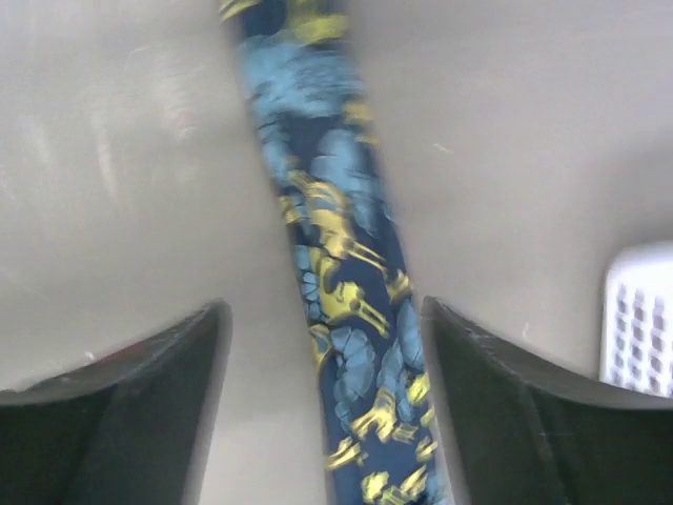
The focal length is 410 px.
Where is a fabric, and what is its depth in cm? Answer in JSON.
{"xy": [302, 84], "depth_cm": 17.4}
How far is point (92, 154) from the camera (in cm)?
17.7
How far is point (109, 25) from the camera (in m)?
0.17
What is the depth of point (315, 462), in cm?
22.0
